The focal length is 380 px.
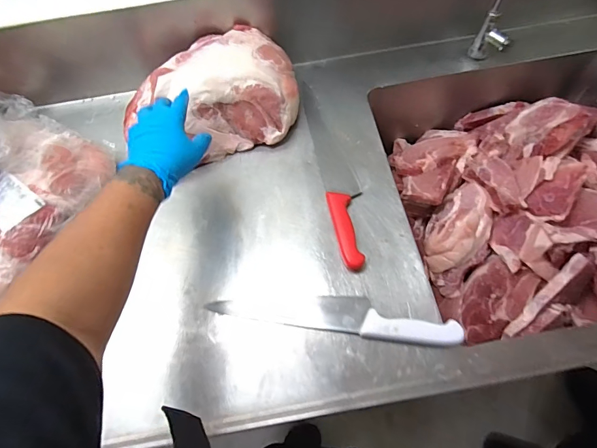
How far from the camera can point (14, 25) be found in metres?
0.702

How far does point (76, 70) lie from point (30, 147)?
308 millimetres

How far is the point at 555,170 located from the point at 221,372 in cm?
73.6

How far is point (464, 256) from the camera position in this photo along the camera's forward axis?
779 mm

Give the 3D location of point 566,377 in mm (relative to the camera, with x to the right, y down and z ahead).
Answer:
(895, 513, 1259)

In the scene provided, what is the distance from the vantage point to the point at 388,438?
1245 millimetres

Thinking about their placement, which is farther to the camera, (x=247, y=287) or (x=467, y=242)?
(x=467, y=242)

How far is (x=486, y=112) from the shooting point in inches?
34.48

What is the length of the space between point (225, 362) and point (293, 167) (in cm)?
35.1

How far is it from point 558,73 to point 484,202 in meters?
0.340

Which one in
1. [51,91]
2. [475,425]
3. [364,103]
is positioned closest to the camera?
[364,103]

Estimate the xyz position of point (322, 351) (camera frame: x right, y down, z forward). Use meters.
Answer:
(0.035, 0.181, 0.537)

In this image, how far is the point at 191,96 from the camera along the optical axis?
0.645m

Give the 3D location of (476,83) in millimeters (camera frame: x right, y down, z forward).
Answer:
(400, -316, 848)

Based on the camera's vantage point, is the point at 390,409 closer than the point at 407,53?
No

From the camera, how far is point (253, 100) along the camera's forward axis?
66.1 centimetres

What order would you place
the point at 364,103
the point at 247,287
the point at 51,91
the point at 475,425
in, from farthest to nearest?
the point at 475,425 > the point at 51,91 > the point at 364,103 > the point at 247,287

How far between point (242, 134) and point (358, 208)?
0.833 ft

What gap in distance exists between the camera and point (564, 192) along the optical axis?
72.8cm

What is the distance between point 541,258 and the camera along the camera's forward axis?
2.511 feet

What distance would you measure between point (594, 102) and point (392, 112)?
446 millimetres

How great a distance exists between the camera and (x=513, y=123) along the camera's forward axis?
2.690 feet

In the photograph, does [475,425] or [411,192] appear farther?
[475,425]
